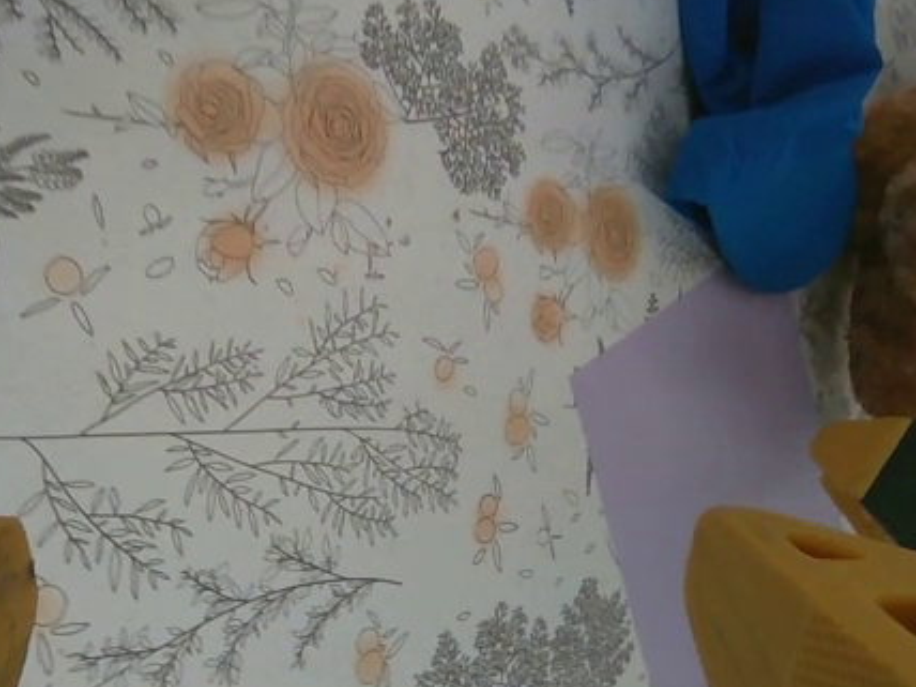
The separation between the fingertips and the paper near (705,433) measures 34 cm.
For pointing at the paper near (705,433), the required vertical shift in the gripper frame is down.
